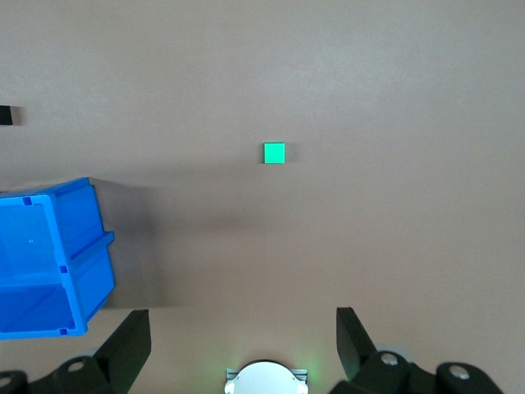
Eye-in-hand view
I want to know how far the green cube at pixel (274, 149) is from the camera. Measure in inches. Digits only. Answer: 21.8
What's the image-vertical offset of the green cube at pixel (274, 149) from the gripper's line in the wrist camera (inches)? Digits only. Count up as positive. Answer: +3.9
Is the green cube at pixel (274, 149) to the gripper's left or to its right? Answer: right
